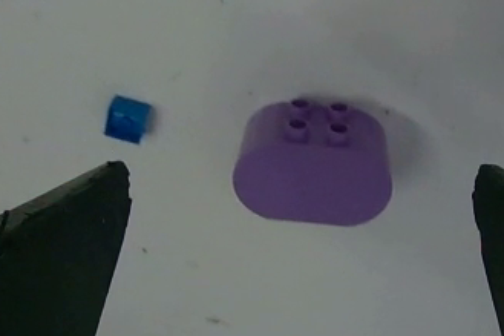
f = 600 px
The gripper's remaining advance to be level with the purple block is 1.9 in.
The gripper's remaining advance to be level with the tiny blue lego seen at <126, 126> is 2.9 in.
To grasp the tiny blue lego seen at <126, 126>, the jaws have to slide left.
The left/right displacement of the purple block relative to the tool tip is 0.1 in right.
